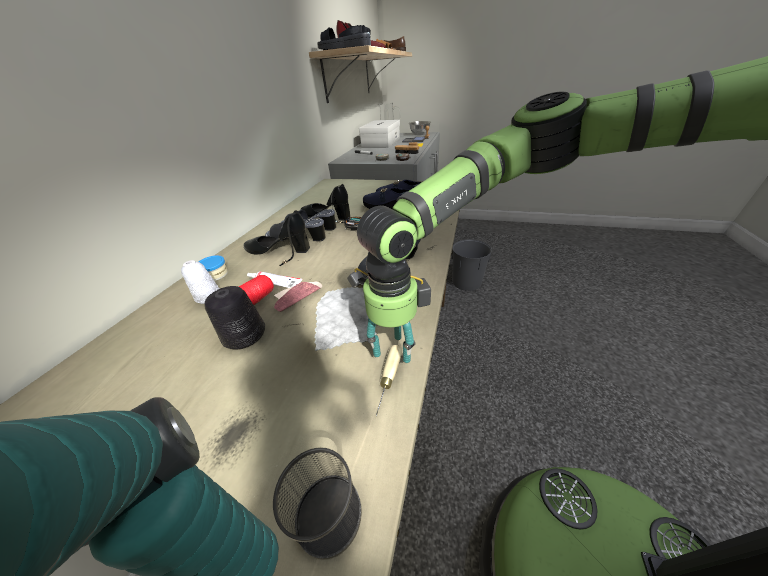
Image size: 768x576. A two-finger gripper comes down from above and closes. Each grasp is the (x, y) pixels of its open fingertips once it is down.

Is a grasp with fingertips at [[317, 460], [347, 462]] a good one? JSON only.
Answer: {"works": false, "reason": "finger_hits_object"}

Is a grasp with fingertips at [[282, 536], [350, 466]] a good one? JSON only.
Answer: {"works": true}

